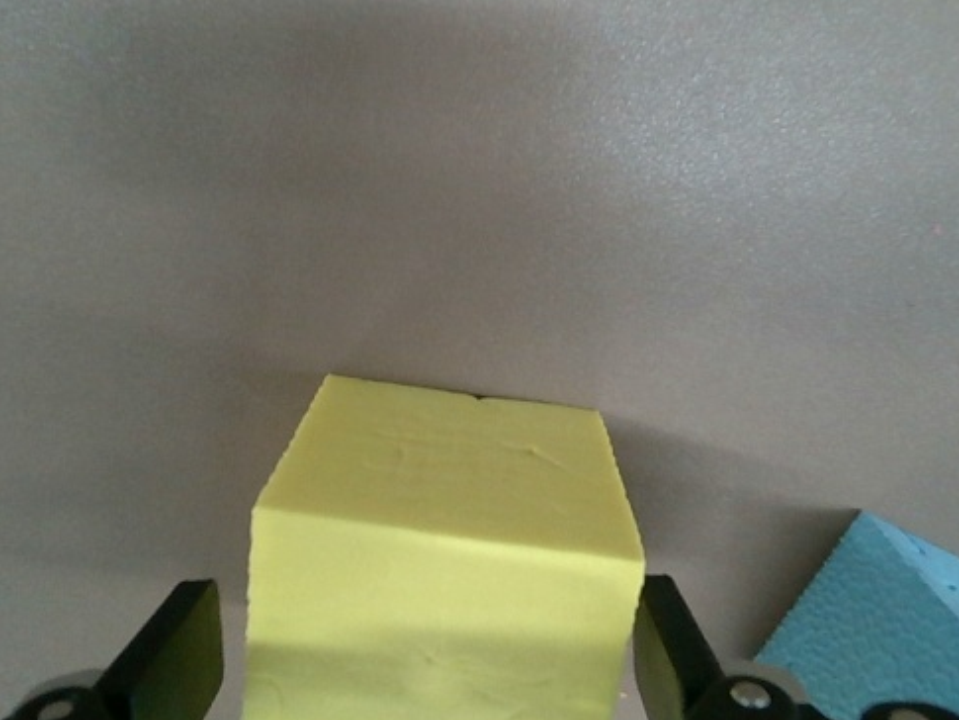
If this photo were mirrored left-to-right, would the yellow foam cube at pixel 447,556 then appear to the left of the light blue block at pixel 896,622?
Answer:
no
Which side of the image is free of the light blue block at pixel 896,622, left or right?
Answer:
left
